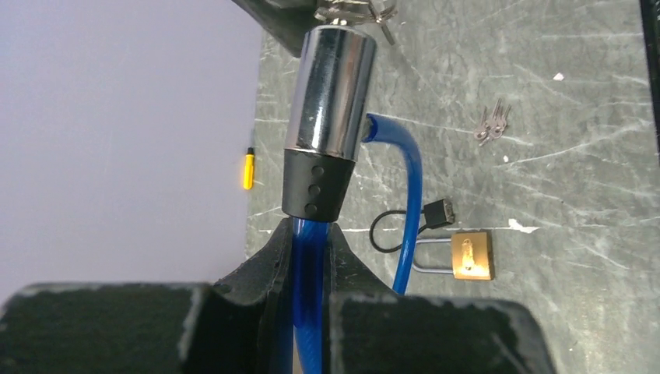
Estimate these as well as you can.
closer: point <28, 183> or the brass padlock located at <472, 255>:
brass padlock located at <472, 255>
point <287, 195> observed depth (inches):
4
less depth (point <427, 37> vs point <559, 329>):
point <559, 329>
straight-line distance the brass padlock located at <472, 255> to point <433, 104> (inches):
9
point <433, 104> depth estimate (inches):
19
